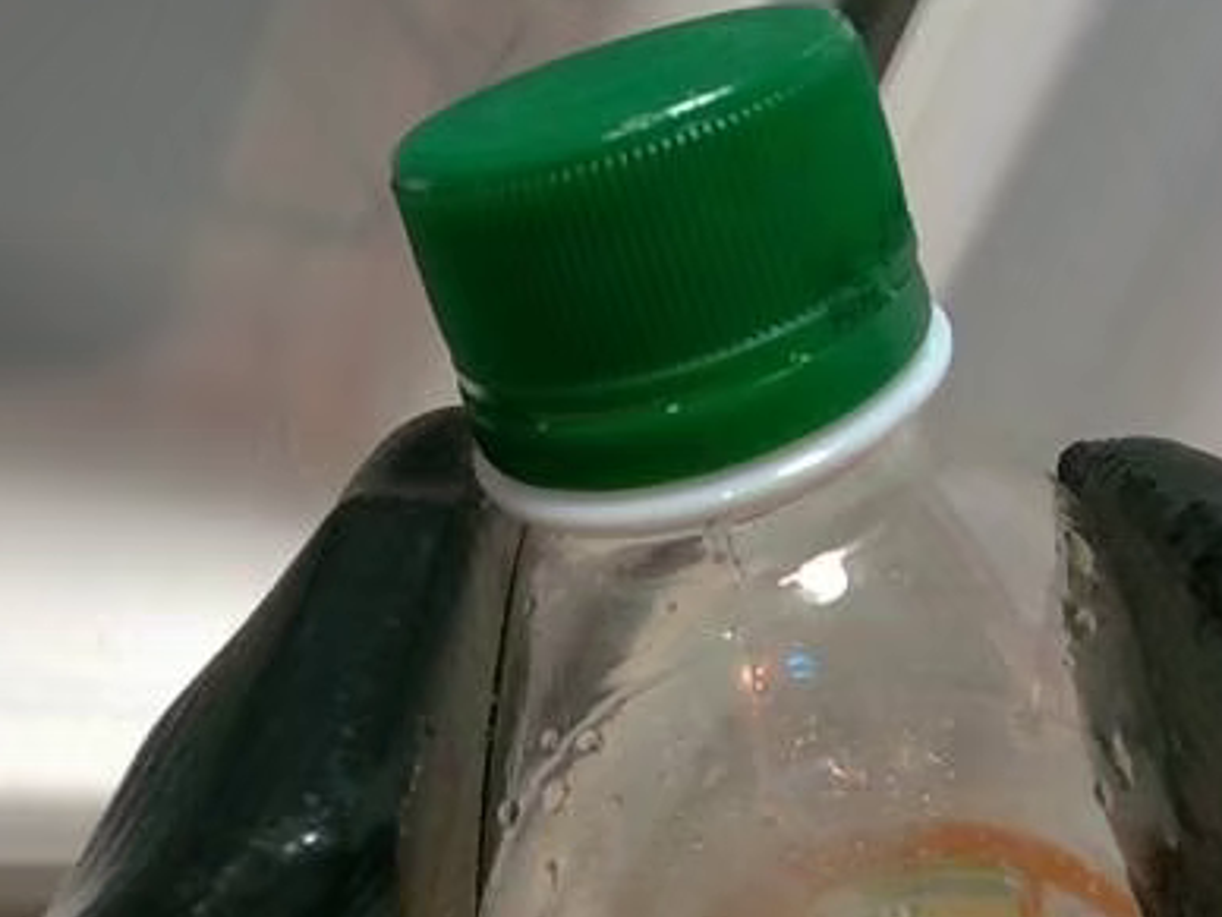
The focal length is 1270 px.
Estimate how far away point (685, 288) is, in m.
0.067
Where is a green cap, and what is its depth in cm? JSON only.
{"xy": [656, 222], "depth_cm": 6.5}
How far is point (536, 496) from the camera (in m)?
0.076
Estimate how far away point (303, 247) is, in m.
0.424
